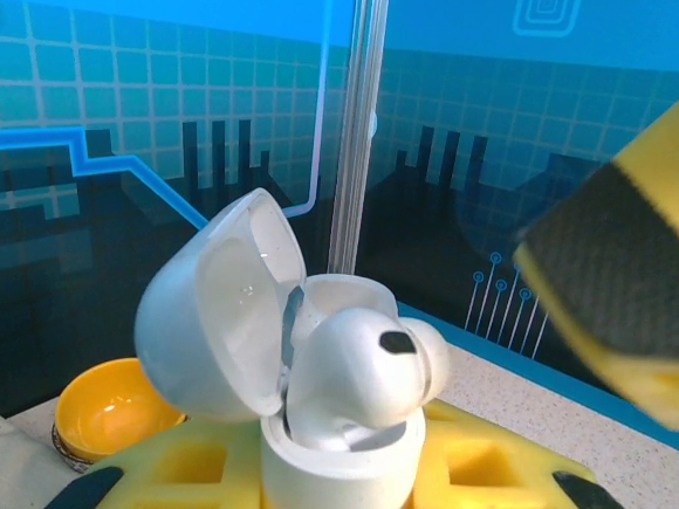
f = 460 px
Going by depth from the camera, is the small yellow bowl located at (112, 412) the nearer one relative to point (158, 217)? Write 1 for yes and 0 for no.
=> 1
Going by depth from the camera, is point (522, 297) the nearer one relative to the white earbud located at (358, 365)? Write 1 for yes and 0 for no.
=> 0
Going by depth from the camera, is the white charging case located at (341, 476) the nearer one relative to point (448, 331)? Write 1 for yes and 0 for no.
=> 1
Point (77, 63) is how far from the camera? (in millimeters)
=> About 430 millimeters.
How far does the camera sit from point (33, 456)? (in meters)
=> About 0.383 meters.
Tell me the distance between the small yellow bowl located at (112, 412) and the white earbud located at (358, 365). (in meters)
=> About 0.464 meters.
